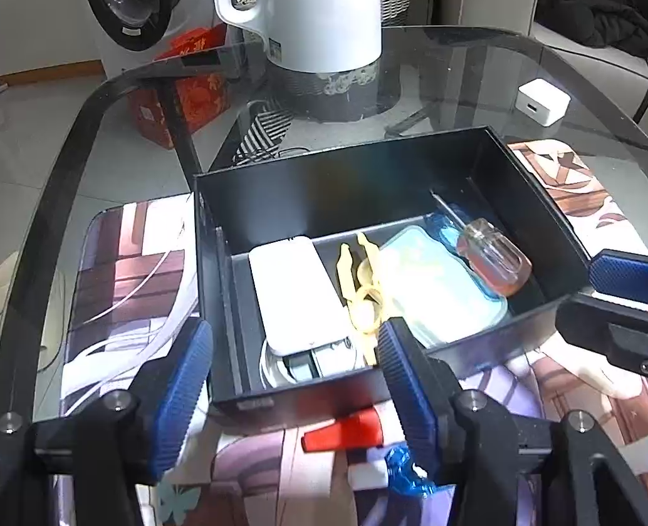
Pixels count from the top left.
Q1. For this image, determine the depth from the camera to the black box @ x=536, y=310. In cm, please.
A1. Around 13.7cm.

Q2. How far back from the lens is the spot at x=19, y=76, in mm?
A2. Around 1377mm.

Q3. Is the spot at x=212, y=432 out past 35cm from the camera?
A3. No

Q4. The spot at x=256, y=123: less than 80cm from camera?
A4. Yes

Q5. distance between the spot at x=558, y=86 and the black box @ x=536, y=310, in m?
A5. Best guess: 0.405m.

